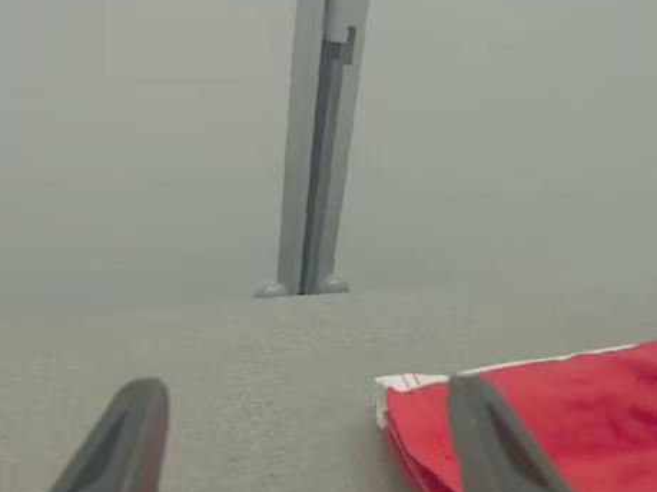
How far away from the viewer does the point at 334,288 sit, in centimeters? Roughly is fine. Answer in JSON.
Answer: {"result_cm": 77}
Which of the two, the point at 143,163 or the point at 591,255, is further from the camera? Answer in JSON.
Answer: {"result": "point at 591,255"}
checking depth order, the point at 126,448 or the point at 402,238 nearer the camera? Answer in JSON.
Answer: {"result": "point at 126,448"}
